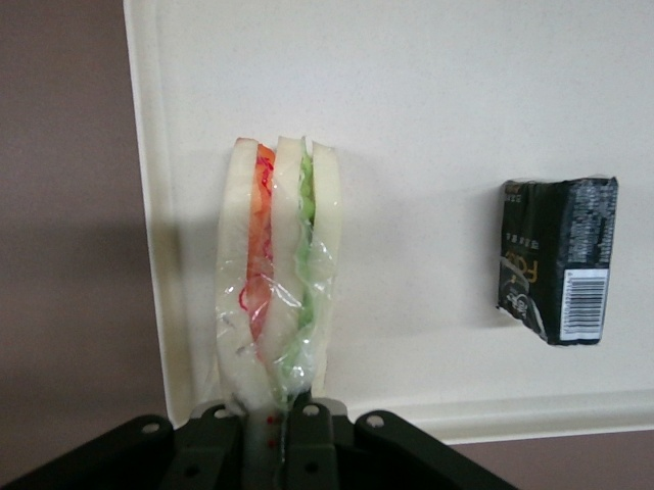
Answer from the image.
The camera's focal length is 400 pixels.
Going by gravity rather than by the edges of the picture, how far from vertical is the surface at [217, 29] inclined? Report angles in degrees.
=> 90°.
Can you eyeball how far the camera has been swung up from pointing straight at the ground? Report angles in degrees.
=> 9°.
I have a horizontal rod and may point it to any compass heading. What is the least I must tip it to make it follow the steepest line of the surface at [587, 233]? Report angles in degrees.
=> 3°.
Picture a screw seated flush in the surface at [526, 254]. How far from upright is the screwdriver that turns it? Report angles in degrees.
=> 90°.
